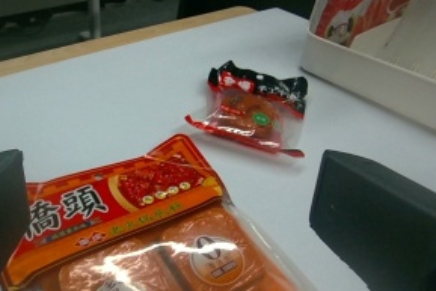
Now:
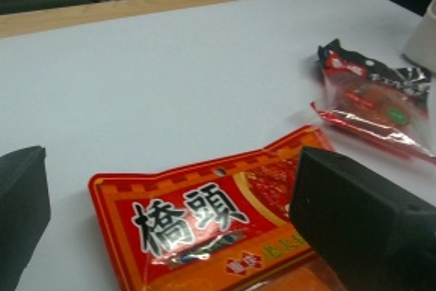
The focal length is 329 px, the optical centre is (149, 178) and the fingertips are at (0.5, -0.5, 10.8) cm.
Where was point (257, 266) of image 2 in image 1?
[99, 240]
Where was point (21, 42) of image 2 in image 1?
out of view
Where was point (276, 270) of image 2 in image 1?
[112, 241]
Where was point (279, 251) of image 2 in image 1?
[122, 229]
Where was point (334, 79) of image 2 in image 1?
[222, 94]
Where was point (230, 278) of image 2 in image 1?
[75, 249]
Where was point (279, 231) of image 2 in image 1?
[130, 215]
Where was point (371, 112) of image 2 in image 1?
[239, 118]
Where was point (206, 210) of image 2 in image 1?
[76, 205]
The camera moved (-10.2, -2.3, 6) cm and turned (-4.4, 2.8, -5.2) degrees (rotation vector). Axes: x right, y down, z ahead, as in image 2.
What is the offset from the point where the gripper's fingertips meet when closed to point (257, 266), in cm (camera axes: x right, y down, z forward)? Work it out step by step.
Same point in image 1: (99, 240)
Lens distortion: small
Corrected for the turn = (99, 240) rotated by (4.4, -2.8, 5.2) degrees = (79, 209)
Parallax in x = 79 − 257 = -178 px
Pixels from centre = 79 − 149 = -70 px
Depth = (focal length × move right − pixels from centre × move ahead) ÷ parallax = (329 × (-10.2) − (-70) × 6) ÷ (-178) = (-3355.8 − (-420)) ÷ (-178) = -2935.8 ÷ (-178) = 16.5 cm
Right of the camera = (x − centre x) × depth ÷ focal length = (257 − 149) × 16.5 ÷ 329 = 5.4 cm
Down from the camera = (y − centre y) × depth ÷ focal length = (266 − 178) × 16.5 ÷ 329 = 4.4 cm
Offset = (right, down, depth) − fingertips = (5.4, 4.4, 16.5) − (0.5, -0.5, 10.8) = (4.9, 4.9, 5.7) cm
Would closing now pinch that exact spot? no
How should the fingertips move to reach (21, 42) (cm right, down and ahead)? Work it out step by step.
Same point in image 1: out of view, so can't triangulate
Depth by eye ≈ 28.1 cm
Right of the camera = (x − centre x) × depth ÷ focal length = (21 − 149) × 28.1 ÷ 329 = -10.9 cm
Down from the camera = (y − centre y) × depth ÷ focal length = (42 − 178) × 28.1 ÷ 329 = -11.6 cm
Offset = (right, down, depth) − fingertips = (-10.9, -11.6, 28.1) − (0.5, -0.5, 10.8) = (-11.4, -11.1, 17.3) cm
Would closing now pinch that exact spot? no
